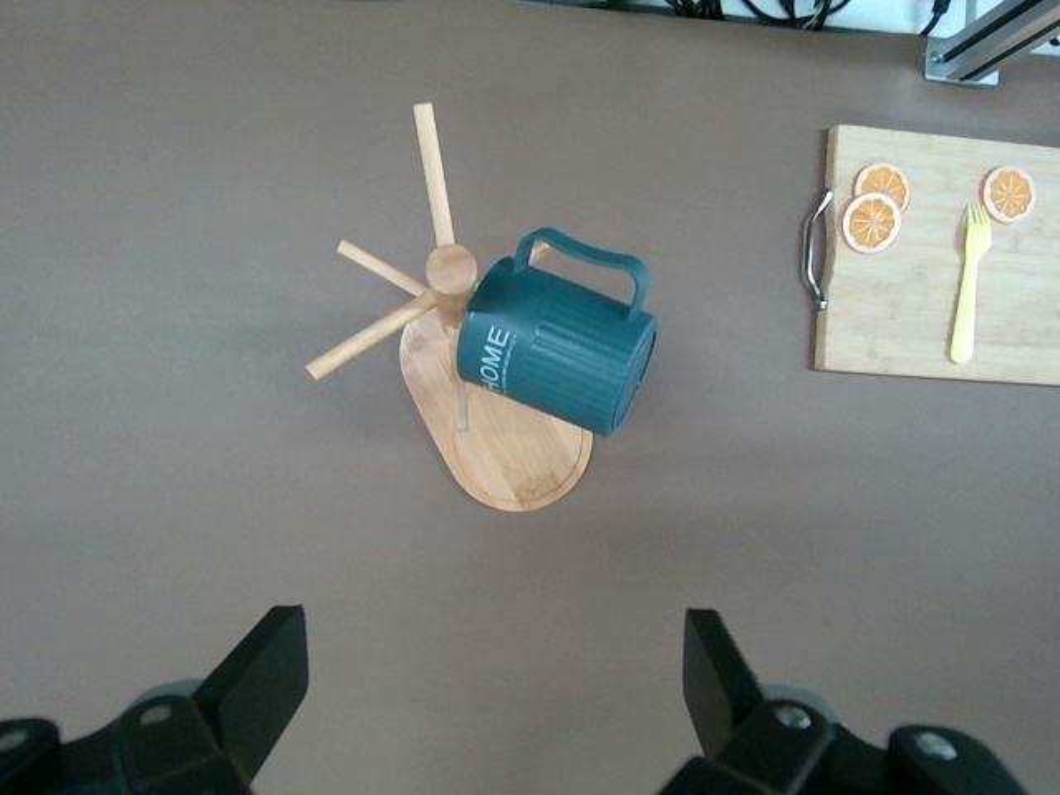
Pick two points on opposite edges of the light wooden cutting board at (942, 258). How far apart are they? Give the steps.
True size ≈ 23.6 cm
Endpoints: (936, 376), (950, 138)
Size in the image = √((950 − 936)² + (376 − 138)²) = 238 px
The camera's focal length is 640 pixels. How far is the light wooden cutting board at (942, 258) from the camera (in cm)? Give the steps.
Depth = focal length × true size / size in the image = 640 × 23.6 / 238 = 63.5 cm
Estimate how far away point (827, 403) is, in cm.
63.8
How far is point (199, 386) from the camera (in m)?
0.56
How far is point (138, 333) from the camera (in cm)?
55.8
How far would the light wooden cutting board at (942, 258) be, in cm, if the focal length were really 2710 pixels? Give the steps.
Depth = focal length × true size / size in the image = 2710 × 23.6 / 238 = 268.7 cm
